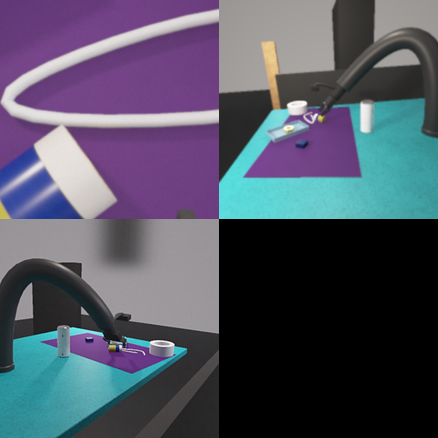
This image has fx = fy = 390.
Does pixel (0,22) fall at a range of less than 0.1 m from the camera?
[A] No
[B] Yes
A
As seen in the photo, which lies farther from the camera: the battery @ (21,205) or pixel (214,109)?
[A] pixel (214,109)
[B] the battery @ (21,205)
A
Give the depth of pixel (139,187) relative to the camera.
[A] 0.262 m
[B] 0.052 m
[C] 0.153 m
[D] 0.090 m
C
What's the depth to pixel (122,82)?
[A] 0.159 m
[B] 0.700 m
[C] 0.261 m
[D] 0.427 m
A
Estimate depth: pixel (39,25).
[A] 0.162 m
[B] 0.089 m
A
